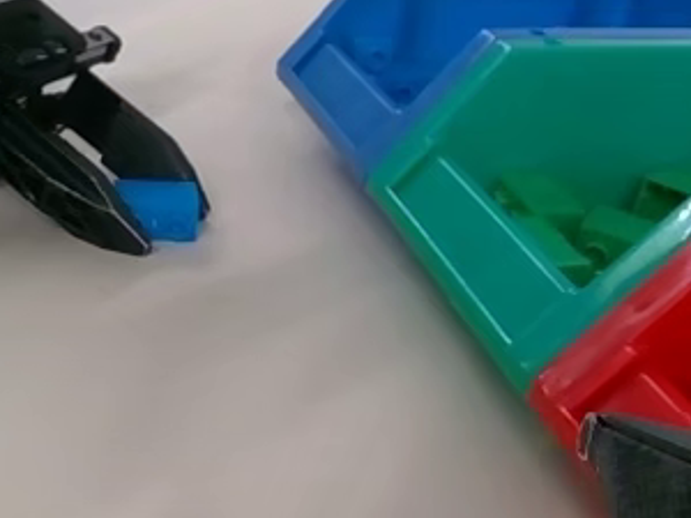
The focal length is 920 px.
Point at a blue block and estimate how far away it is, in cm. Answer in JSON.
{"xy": [164, 210], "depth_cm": 33.1}
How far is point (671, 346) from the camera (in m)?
0.213
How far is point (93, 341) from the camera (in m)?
0.278
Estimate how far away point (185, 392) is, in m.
0.262
